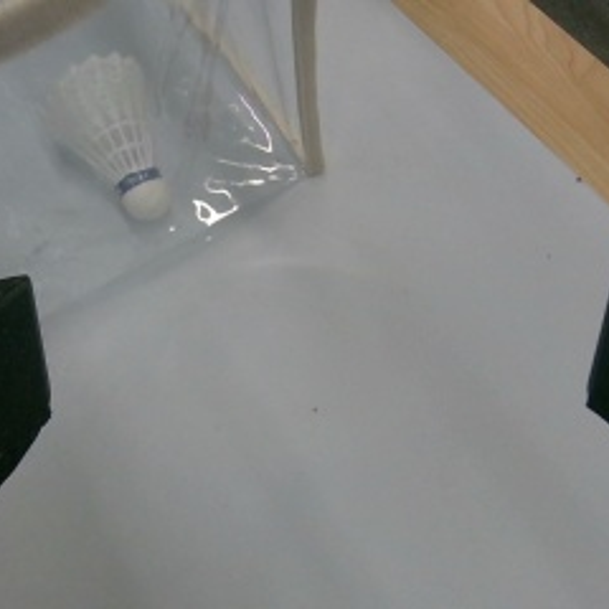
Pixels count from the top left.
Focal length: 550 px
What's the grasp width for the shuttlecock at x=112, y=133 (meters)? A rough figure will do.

Approximately 0.05 m.

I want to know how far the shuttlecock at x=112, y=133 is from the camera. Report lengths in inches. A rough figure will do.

Roughly 13 in from the viewpoint.

